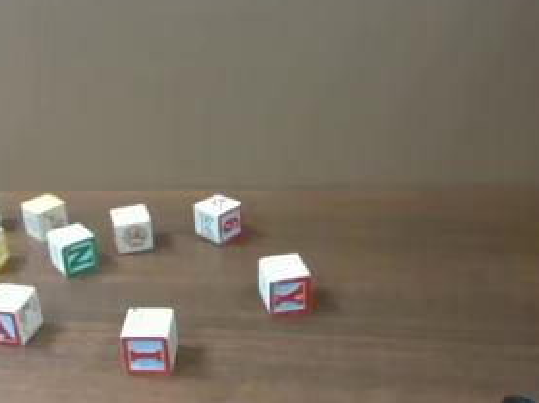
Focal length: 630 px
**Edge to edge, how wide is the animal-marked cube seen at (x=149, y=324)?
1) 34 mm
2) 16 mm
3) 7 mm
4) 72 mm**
1)

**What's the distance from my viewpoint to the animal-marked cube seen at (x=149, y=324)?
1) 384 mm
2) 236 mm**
1)

